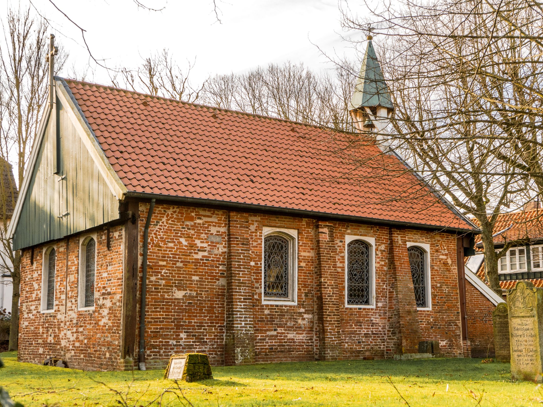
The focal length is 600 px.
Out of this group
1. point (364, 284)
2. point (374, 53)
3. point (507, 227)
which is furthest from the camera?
point (507, 227)

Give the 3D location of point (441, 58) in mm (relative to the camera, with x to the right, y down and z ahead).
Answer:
(2529, -2149, 8984)

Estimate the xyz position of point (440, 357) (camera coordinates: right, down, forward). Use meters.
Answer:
(5.10, 4.63, 18.27)

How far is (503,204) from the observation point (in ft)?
39.7

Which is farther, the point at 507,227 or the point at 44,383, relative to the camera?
the point at 507,227

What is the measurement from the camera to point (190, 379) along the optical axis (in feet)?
32.1

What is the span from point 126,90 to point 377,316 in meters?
9.99

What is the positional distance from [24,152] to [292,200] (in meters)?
13.1

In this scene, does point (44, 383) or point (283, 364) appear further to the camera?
point (283, 364)

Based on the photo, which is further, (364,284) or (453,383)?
(364,284)

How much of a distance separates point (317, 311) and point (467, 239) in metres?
6.65

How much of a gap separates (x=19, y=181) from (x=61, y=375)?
44.2 ft

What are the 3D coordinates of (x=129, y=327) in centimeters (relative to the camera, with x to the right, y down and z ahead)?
(-321, 282, 1364)

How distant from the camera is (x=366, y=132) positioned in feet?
30.6

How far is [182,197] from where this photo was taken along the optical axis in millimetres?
14319

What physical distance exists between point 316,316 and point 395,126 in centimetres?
649

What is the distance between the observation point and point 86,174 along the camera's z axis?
15.8 metres

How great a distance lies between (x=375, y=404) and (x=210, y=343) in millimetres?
7941

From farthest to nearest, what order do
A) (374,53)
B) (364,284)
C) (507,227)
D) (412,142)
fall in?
(507,227) > (374,53) > (364,284) > (412,142)

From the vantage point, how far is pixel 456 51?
33.7 feet

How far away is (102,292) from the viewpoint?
14896mm

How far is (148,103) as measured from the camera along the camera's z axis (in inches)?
705

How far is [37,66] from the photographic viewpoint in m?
24.2
